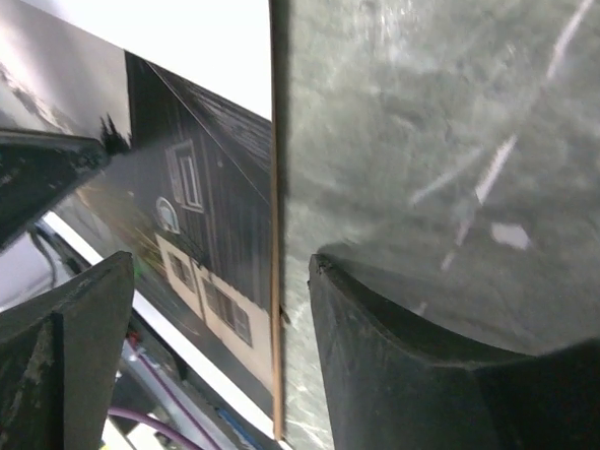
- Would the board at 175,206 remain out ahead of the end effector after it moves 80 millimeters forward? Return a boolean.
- False
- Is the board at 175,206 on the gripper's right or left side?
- I'm going with left.
